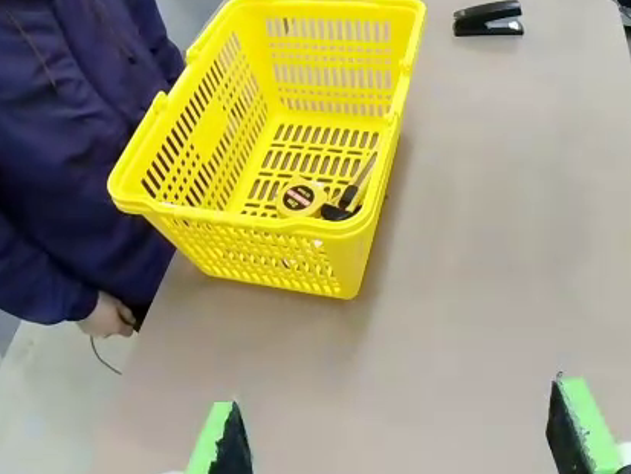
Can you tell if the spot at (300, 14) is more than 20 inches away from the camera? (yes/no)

Yes.

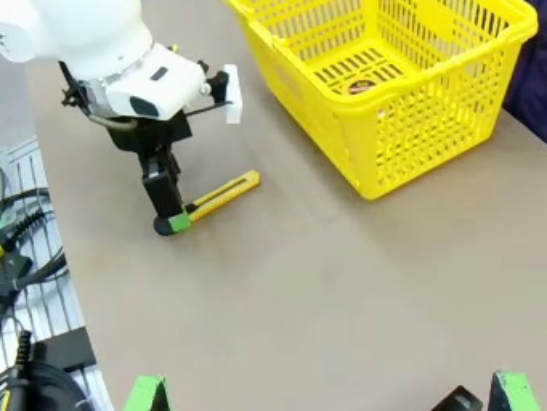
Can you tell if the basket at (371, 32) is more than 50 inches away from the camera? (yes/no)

No.

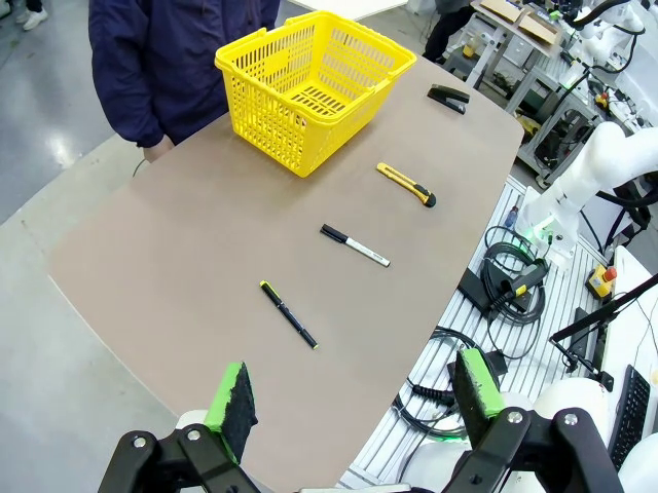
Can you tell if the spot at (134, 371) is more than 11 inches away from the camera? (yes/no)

Yes.

